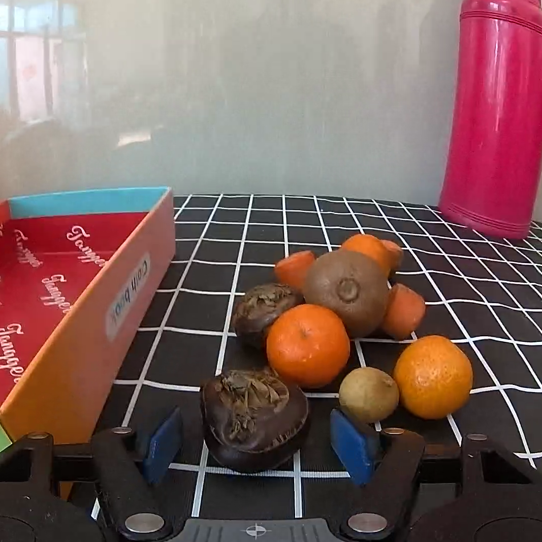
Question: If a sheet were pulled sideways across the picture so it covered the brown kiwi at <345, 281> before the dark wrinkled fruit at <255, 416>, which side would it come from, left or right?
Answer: Right.

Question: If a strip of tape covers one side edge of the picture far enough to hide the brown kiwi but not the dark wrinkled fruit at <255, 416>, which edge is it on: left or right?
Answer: Right.

